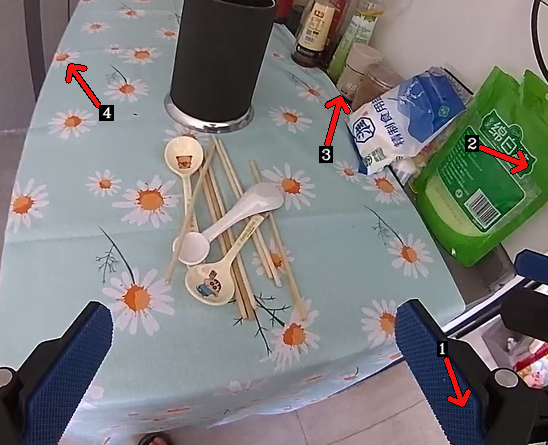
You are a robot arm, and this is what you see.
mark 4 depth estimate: 43.1 cm
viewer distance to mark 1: 6.8 cm
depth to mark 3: 54.5 cm
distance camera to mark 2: 31.0 cm
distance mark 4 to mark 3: 43.7 cm
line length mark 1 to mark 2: 35.0 cm
